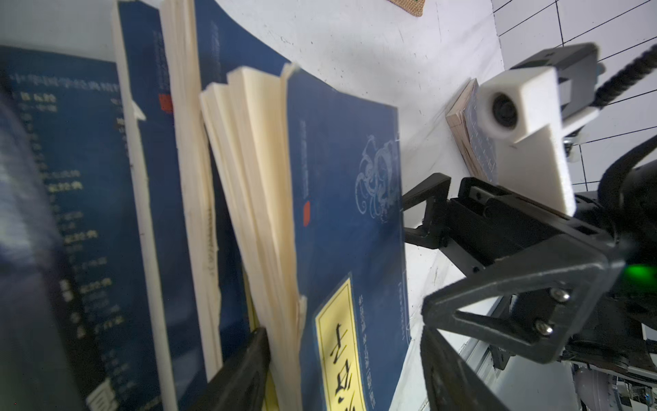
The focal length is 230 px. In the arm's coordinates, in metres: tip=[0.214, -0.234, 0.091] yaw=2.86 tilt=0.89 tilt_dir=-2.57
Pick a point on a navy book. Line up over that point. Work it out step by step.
Navy book: at (65, 89)
Spot straight below the gripper: (331, 332)
Gap right in the image ≈ -0.091 m
Gap up in the image ≈ 0.084 m
Image right, in the arm's axes = (cos(yaw), sin(yaw)) = (cos(2.86), sin(2.86)) = (-0.961, 0.278)
Image up, in the arm's axes = (-sin(yaw), cos(yaw)) = (-0.278, -0.961)
Move = gap right × image right + gap up × image up = -0.091 × (-0.961, 0.278) + 0.084 × (-0.278, -0.961) = (0.064, -0.106) m
Goal = tip + move = (0.214, -0.234) + (0.064, -0.106) = (0.278, -0.340) m
Distance to move = √(0.064² + (-0.106)²) = 0.124 m
Already lined up (within 0.02 m)? 0.124 ≥ 0.02, so no
